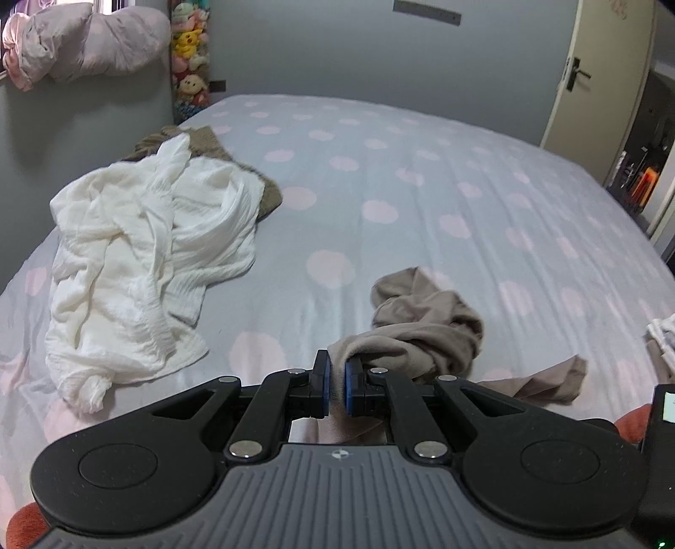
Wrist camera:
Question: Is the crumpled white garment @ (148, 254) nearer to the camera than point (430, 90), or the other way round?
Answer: The crumpled white garment @ (148, 254)

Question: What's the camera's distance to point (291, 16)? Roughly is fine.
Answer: Approximately 136 centimeters

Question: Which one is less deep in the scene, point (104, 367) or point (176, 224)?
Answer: Point (104, 367)

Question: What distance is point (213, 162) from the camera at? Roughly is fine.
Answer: Approximately 47 centimeters

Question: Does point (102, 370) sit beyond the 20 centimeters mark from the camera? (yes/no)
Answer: Yes

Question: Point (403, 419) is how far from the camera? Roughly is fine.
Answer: Approximately 7 centimeters

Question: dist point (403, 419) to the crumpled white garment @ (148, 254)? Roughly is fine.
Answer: Approximately 37 centimeters

